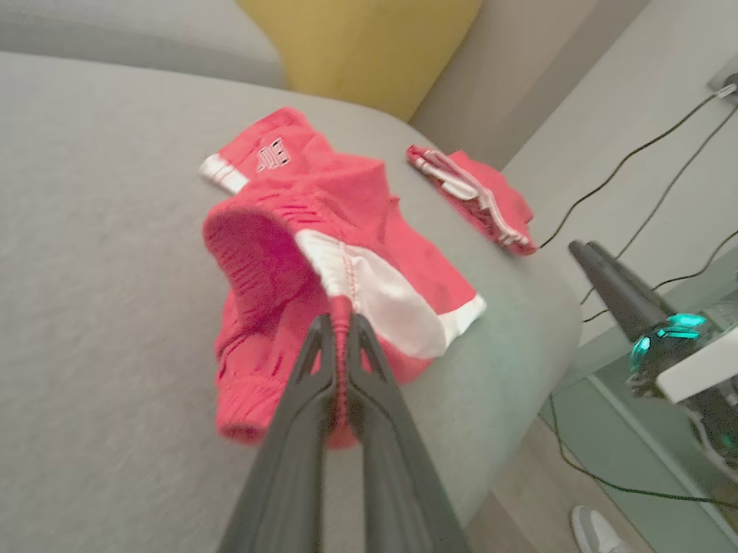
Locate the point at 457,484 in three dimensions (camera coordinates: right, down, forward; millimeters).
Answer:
(59, 139, 248)

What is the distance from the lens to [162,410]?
0.536 ft

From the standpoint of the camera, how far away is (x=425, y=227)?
1.383 feet

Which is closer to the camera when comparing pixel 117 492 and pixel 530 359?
pixel 117 492

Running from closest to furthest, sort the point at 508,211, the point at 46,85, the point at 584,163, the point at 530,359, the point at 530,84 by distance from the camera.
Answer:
the point at 46,85, the point at 530,359, the point at 508,211, the point at 530,84, the point at 584,163

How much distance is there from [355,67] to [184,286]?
649 millimetres

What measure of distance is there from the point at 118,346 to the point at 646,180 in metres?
1.121

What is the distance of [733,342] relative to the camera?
216 millimetres

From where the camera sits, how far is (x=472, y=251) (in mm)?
452

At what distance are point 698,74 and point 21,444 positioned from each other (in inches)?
47.50

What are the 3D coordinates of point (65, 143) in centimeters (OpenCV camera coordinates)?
(-20.1, -9.0, 23.3)

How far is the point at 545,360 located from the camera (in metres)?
0.413

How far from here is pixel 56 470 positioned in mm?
129

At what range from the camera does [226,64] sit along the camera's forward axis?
1.959ft

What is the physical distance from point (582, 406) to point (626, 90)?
0.757 meters

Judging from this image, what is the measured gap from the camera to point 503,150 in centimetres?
99.1

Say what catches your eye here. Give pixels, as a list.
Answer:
- garment (309, 253)

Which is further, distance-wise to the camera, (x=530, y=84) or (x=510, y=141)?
(x=510, y=141)
